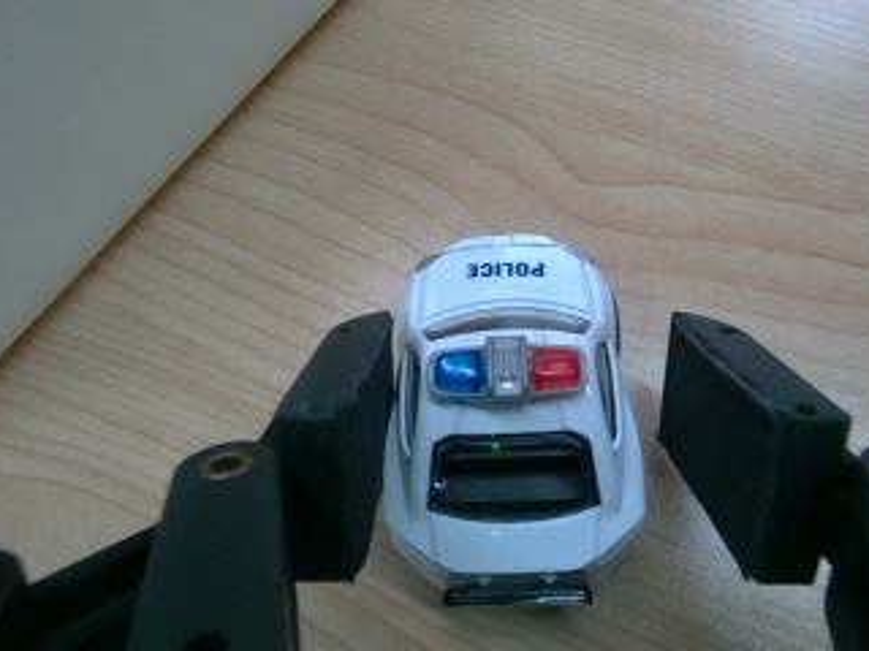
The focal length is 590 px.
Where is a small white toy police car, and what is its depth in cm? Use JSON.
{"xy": [514, 467], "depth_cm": 8.4}
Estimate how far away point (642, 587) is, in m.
0.104
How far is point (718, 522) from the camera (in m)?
0.080
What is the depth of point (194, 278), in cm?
13.6
